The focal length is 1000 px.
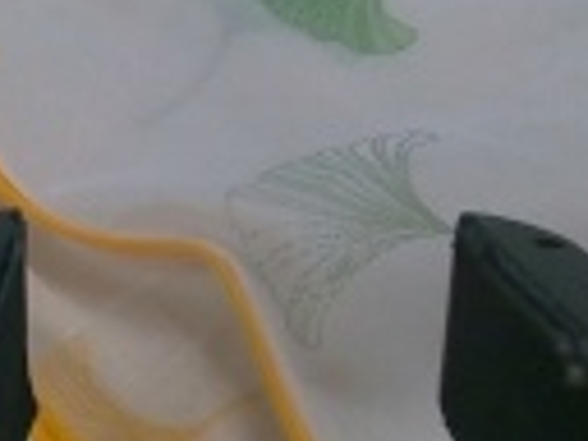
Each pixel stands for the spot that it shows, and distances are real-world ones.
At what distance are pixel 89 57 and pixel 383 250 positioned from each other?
3.11 inches

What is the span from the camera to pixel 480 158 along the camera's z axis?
0.666 ft

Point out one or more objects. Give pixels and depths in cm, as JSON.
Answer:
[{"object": "parted zipper", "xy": [98, 369], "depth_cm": 17.5}]

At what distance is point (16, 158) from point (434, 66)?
90 millimetres

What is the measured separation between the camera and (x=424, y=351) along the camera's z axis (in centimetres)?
17.8

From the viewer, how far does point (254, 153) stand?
0.664ft

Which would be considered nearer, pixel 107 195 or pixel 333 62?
pixel 107 195

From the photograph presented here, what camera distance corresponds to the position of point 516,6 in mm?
227

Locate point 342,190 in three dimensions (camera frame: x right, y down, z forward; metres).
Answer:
(0.009, -0.006, 0.197)

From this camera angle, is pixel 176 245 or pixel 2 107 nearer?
pixel 176 245

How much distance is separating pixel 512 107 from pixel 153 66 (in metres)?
0.07

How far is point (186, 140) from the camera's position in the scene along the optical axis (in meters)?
0.20

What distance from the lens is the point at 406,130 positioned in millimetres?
206

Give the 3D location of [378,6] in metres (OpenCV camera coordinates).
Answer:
(0.018, -0.047, 0.227)

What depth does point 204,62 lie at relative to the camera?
0.22m

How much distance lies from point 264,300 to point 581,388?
10.7 cm

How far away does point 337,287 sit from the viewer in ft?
0.60

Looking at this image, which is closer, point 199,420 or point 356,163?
point 199,420
